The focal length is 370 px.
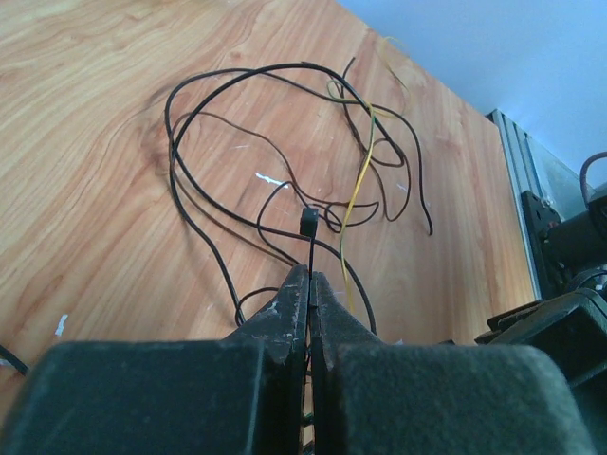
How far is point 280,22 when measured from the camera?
0.40 m

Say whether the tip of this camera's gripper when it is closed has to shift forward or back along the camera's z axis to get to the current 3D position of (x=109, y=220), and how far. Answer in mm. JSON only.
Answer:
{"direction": "forward", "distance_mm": 42}

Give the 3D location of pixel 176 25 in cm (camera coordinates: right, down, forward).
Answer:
(-10.9, -17.0, 30.2)

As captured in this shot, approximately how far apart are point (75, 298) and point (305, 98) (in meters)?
0.26

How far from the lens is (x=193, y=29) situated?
310 mm

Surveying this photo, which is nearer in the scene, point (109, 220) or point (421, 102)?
point (109, 220)

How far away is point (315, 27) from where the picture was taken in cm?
43.2

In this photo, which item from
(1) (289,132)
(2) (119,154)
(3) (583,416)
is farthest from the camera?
(1) (289,132)

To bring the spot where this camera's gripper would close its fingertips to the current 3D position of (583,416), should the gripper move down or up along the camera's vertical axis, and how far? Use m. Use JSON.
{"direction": "down", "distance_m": 0.048}

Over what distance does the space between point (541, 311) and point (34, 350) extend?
207mm

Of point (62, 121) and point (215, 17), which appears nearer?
point (62, 121)

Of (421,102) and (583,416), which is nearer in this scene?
(583,416)

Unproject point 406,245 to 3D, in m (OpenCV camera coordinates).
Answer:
(0.081, 0.013, 0.310)

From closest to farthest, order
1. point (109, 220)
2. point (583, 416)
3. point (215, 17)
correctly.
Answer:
point (583, 416)
point (109, 220)
point (215, 17)

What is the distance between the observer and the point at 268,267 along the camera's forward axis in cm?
22.8

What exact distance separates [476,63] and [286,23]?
1.172ft

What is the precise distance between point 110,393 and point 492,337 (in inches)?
8.64

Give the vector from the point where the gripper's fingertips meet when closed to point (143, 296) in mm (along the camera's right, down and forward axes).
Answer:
(-81, 14, 32)

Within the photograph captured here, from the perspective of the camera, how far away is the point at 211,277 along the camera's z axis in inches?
8.08

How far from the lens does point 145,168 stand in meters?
0.22

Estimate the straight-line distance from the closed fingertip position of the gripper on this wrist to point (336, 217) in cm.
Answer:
13.4

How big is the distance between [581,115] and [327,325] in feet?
2.40

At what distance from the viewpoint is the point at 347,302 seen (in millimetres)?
246

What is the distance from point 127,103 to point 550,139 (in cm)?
70.6

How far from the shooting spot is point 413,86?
1.615 ft

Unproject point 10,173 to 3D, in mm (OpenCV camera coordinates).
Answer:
(-145, -28, 178)

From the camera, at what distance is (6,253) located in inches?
6.32
